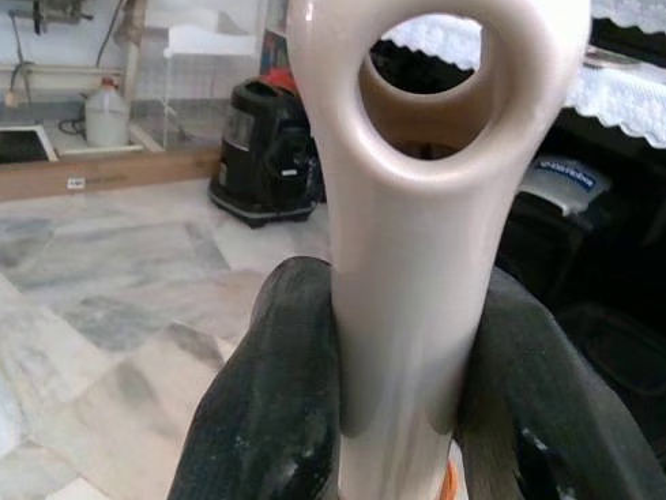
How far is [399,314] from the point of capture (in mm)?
68

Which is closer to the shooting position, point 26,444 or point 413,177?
point 413,177

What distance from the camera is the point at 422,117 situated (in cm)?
7.3

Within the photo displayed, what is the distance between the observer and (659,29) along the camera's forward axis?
129.1 cm

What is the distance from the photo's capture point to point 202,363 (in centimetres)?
120.1

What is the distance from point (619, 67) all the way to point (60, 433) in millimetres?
1359

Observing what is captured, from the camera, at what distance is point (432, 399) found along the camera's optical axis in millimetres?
78

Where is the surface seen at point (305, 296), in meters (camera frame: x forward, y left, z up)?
(0.081, 0.004, -0.007)

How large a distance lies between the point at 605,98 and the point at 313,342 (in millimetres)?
1312

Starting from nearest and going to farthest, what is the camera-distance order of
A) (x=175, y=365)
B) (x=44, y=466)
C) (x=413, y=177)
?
(x=413, y=177)
(x=44, y=466)
(x=175, y=365)

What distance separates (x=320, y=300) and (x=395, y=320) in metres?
0.015

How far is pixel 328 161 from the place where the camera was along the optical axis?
6.2 centimetres

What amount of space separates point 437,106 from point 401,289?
25 mm

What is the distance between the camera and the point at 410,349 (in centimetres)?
7.2

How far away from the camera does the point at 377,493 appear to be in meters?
0.093

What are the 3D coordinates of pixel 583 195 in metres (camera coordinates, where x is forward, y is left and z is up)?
(1.227, -0.568, 0.124)

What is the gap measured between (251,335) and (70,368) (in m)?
1.184

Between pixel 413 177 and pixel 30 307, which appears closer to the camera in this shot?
pixel 413 177

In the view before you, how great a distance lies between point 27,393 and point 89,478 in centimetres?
23.2

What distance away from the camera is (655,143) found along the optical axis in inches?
44.25

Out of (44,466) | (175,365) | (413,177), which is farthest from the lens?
(175,365)

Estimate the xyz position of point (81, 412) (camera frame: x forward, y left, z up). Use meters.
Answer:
(1.037, 0.465, -0.300)

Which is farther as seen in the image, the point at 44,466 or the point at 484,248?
the point at 44,466
